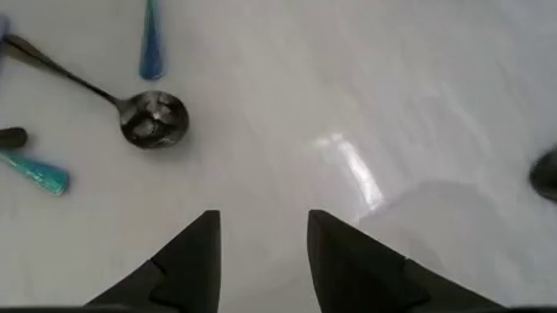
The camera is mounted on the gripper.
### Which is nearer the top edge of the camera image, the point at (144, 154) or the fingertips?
the point at (144, 154)

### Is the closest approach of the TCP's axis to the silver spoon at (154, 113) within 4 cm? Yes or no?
no

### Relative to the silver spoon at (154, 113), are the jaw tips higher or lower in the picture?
lower

